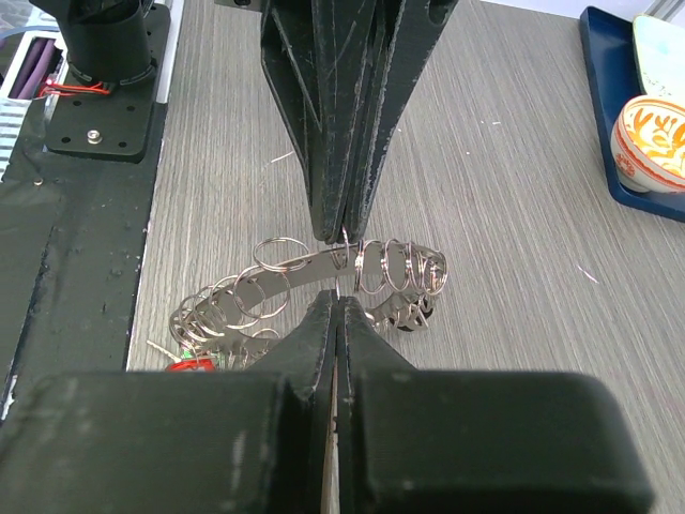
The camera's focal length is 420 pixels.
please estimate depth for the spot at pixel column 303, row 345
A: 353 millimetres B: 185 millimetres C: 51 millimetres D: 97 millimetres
D
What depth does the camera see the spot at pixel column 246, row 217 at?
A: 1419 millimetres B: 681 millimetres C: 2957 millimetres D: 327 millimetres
D
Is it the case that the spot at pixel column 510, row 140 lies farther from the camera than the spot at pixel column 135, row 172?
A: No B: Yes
B
